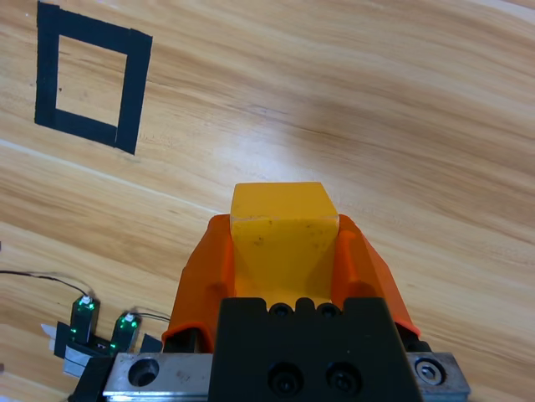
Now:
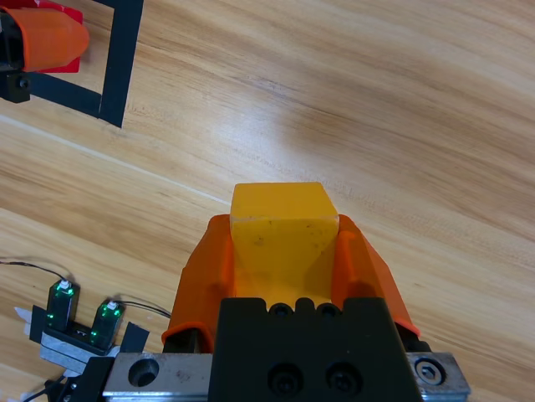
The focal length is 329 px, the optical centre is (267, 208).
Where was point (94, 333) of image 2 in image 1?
[113, 346]
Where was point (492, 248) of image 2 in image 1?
[476, 246]
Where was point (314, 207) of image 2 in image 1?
moved
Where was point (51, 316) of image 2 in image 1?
[74, 330]
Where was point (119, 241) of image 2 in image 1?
[135, 257]
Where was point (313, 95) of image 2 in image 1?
[301, 116]
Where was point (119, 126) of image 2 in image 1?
[133, 153]
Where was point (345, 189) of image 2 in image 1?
[335, 198]
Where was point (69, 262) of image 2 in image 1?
[90, 279]
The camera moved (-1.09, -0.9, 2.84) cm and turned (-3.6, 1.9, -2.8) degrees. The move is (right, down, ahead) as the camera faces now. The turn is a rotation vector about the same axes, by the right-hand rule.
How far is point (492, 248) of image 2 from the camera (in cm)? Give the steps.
Same point in image 1: (476, 246)
Lens distortion: small
Corrected for the turn = (476, 246) rotated by (3.6, -1.9, 2.8) degrees = (458, 234)
Parallax in x = 458 - 492 = -34 px
Pixels from centre = 458 - 267 = 191 px
Depth = (focal length * move right - pixels from centre * move ahead) / parallax = (329 * (-1.09) - 191 * 2.84) / (-34) = (-358.61 - 542.44) / (-34) = -901.05 / (-34) = 26.5 cm
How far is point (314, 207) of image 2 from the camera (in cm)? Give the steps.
Same point in image 1: it moved, so can't triangulate
Depth: about 13.3 cm
